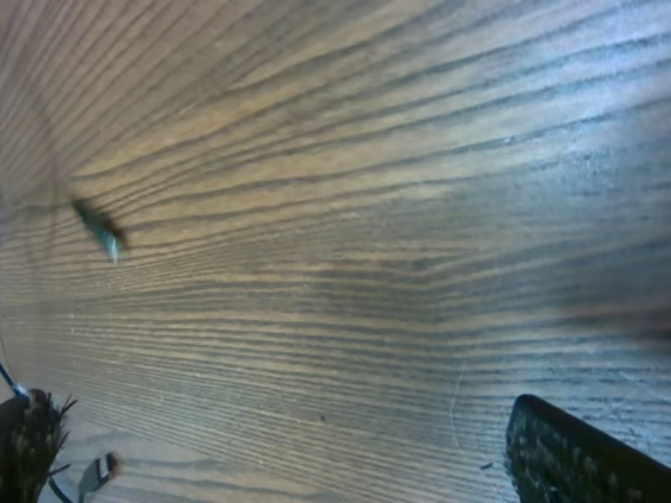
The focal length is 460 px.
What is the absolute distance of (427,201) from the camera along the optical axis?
0.441 ft

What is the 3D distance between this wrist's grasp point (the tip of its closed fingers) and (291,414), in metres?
0.097

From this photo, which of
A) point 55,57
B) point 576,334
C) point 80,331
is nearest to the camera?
point 576,334

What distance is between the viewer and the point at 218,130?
174 millimetres

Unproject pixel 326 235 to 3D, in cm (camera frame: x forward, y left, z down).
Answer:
(15.7, 0.3, -0.6)

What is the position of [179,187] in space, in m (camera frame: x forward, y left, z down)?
(0.194, 0.069, -0.028)

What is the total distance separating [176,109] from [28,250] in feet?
0.663

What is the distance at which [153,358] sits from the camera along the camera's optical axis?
0.238m

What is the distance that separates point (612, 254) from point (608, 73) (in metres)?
0.041

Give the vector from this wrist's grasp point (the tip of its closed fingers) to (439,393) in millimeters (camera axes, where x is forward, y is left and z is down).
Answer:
(52, -42, 10)

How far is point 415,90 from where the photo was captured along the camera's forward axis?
5.07 inches

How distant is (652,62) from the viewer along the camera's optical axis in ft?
0.331

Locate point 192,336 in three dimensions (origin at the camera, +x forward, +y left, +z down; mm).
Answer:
(213, 69, 41)

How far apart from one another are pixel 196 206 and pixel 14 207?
203 millimetres

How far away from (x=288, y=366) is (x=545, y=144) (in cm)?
12.0

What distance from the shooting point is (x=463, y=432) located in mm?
145

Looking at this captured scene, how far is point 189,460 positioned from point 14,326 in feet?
0.740

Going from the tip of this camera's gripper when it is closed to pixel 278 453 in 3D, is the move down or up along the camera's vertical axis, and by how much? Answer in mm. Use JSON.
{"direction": "down", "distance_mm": 54}

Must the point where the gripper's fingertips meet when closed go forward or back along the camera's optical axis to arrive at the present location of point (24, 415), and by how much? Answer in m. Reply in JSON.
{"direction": "back", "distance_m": 0.020}

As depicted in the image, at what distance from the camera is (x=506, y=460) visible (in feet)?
0.455

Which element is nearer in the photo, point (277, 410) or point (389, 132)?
point (389, 132)

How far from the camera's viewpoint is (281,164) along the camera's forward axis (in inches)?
6.30

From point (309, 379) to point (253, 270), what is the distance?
0.048 metres

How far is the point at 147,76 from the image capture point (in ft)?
0.624

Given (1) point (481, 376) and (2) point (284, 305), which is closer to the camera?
(1) point (481, 376)

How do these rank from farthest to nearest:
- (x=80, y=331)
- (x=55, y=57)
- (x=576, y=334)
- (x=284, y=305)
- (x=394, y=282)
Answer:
1. (x=80, y=331)
2. (x=55, y=57)
3. (x=284, y=305)
4. (x=394, y=282)
5. (x=576, y=334)
